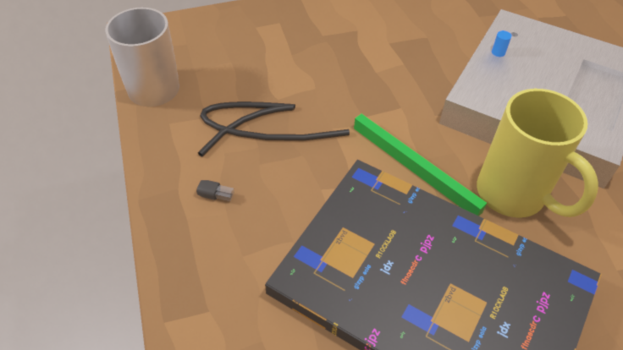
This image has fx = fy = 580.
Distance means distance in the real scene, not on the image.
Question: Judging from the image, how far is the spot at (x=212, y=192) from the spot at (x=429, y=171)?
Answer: 8.3 inches.

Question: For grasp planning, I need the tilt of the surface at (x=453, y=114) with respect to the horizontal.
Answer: 90 degrees.

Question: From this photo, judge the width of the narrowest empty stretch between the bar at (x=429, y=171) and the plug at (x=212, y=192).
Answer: 5.9 inches.

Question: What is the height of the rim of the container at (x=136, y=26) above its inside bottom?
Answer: 3.4 inches.

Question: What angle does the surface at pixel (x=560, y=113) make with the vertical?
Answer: 0 degrees.

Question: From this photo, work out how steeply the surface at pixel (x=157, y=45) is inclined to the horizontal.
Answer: 90 degrees.

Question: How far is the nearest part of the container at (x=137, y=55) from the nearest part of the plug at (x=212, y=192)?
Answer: 5.0 inches.

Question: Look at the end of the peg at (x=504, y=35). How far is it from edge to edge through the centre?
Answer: 0.6 inches.

